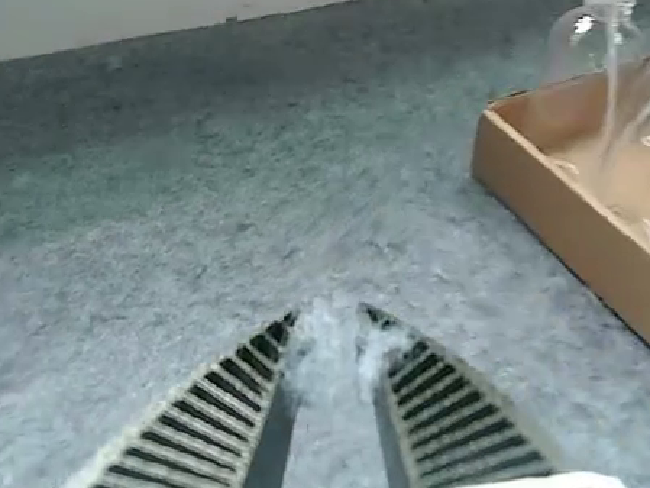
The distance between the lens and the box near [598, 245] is 30.8 centimeters.
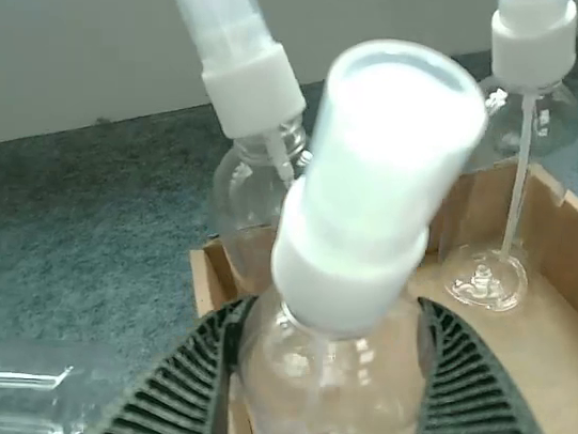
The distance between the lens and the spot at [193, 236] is 26.1 centimeters.
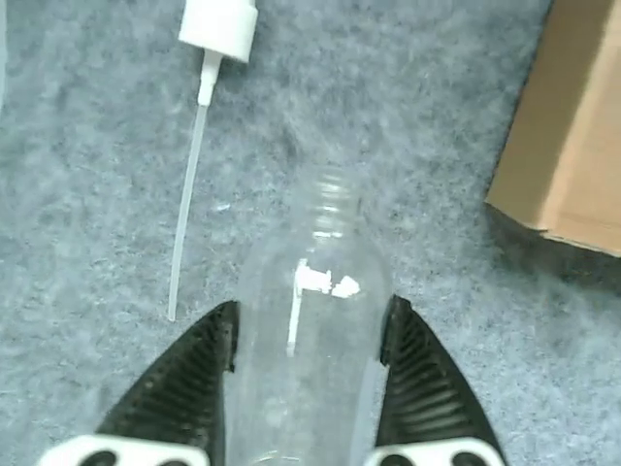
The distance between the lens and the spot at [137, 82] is 15.7 centimeters.
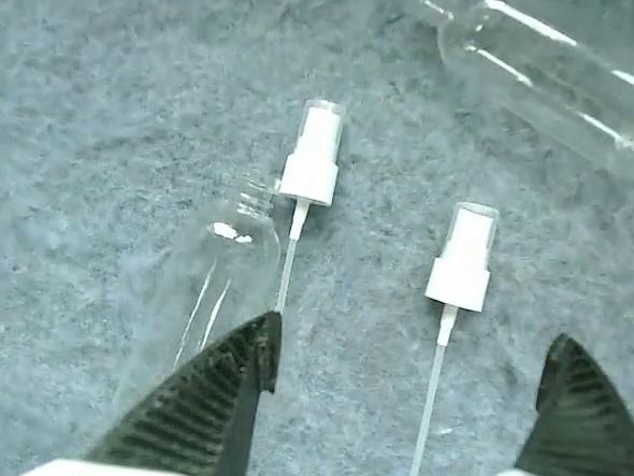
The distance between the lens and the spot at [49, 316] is 23.1 centimeters.
